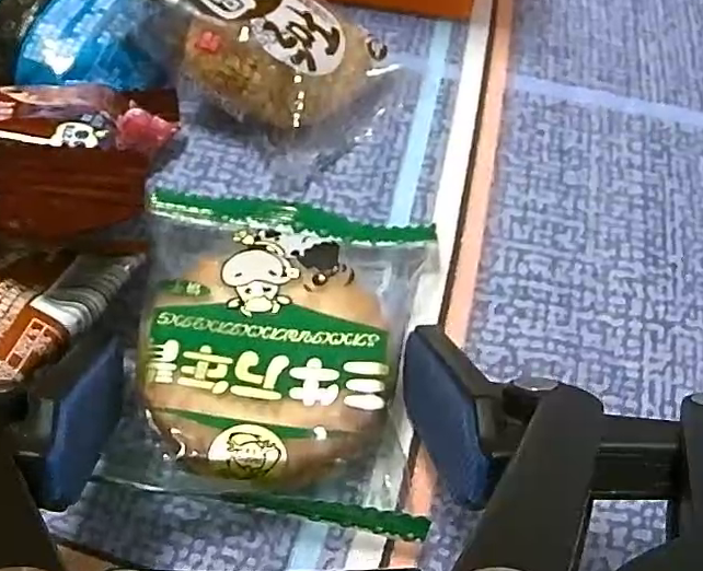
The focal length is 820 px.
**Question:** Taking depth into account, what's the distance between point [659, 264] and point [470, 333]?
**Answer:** 5.2 cm

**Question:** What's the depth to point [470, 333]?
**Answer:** 17.7 cm

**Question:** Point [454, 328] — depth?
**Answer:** 17.8 cm

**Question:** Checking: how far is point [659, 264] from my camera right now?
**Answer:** 18.8 cm

